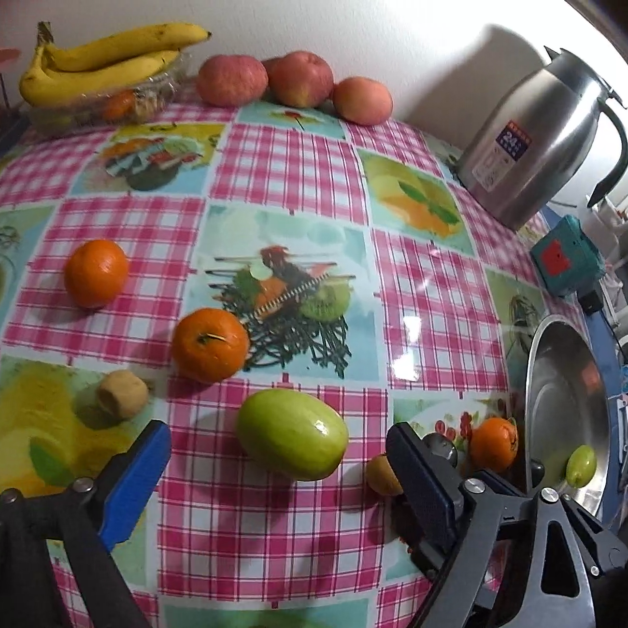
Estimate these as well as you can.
[INFO] 3D dist the small brown fruit at pixel column 122, row 395 to the green fruit at pixel column 291, row 441: 7.8 centimetres
[INFO] the green fruit at pixel column 291, row 441 width (real): 5.0 centimetres
